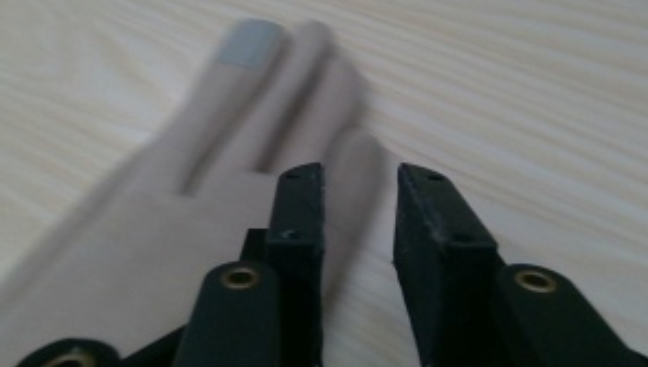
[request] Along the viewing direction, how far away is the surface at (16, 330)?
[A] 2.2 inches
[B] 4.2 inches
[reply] B
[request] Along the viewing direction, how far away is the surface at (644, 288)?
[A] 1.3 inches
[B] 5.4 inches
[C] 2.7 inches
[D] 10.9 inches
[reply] B
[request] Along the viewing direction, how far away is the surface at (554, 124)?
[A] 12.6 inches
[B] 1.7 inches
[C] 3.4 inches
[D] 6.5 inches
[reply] D
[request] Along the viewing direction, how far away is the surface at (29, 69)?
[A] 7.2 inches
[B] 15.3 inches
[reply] A
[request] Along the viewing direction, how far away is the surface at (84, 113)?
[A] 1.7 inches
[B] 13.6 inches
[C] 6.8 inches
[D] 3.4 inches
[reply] C
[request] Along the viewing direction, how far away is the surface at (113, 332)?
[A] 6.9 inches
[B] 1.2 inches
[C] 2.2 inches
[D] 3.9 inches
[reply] D
